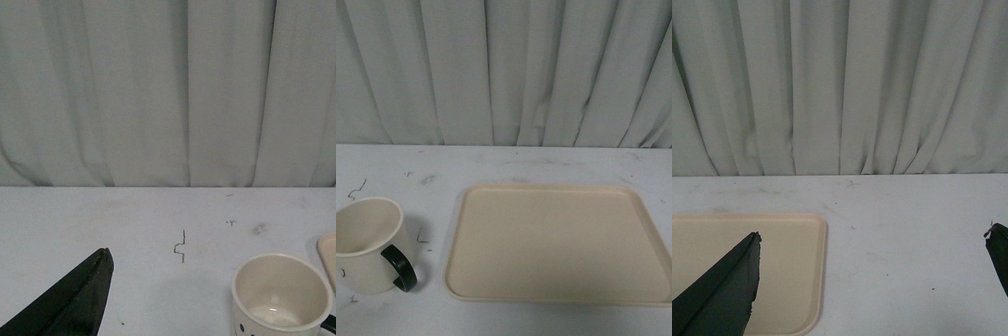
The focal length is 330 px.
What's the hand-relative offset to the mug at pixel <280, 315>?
3.0 inches right, 10.2 inches down and 6.9 inches forward from the fingertips.
